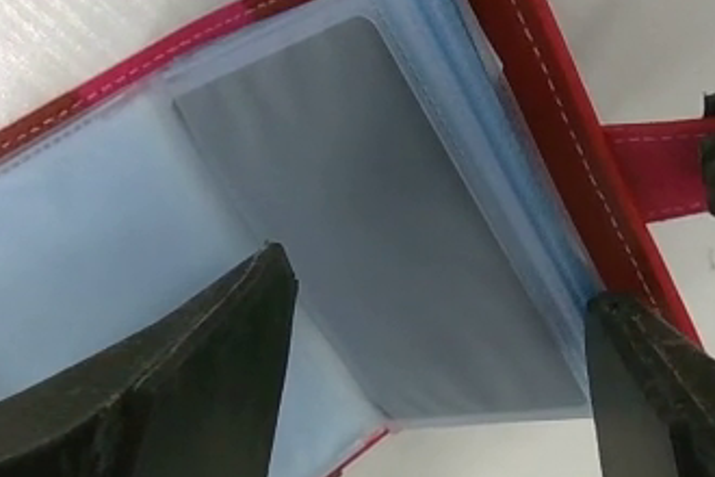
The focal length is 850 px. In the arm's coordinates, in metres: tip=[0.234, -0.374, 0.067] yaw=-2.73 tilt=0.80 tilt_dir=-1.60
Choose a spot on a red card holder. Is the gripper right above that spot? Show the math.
Red card holder: pixel (629, 176)
Going straight down, the gripper lands at: (414, 293)
Error right in the image ≈ 0.026 m
Error up in the image ≈ 0.025 m
Image right, in the arm's axes = (cos(yaw), sin(yaw)) = (cos(-2.73), sin(-2.73)) = (-0.916, -0.400)
Image up, in the arm's axes = (-sin(yaw), cos(yaw)) = (0.400, -0.916)
Move = error right * image right + error up * image up = 0.026 * (-0.916, -0.400) + 0.025 * (0.400, -0.916) = (-0.014, -0.033) m
Target = tip + move = (0.234, -0.374) + (-0.014, -0.033) = (0.220, -0.407) m
Distance to move = sqrt((-0.014)^2 + (-0.033)^2) = 0.036 m
Lined up (within 0.02 m)? 0.036 >= 0.02, so no
